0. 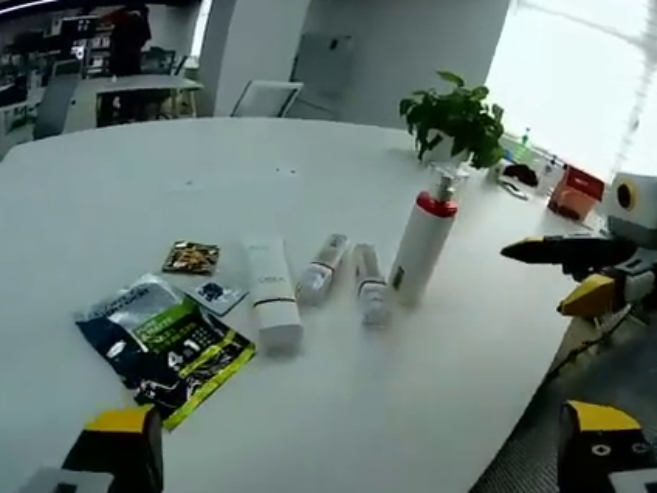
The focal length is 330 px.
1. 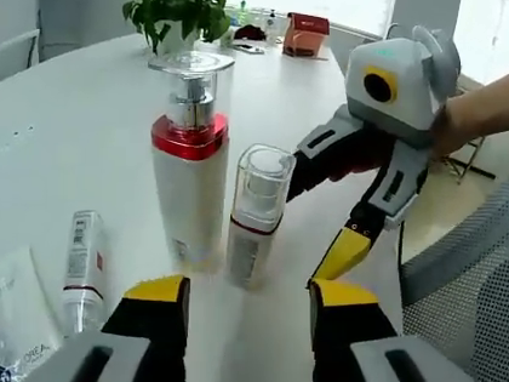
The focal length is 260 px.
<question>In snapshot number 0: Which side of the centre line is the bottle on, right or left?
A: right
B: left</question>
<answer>A</answer>
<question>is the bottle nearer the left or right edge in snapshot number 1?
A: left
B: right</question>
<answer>A</answer>
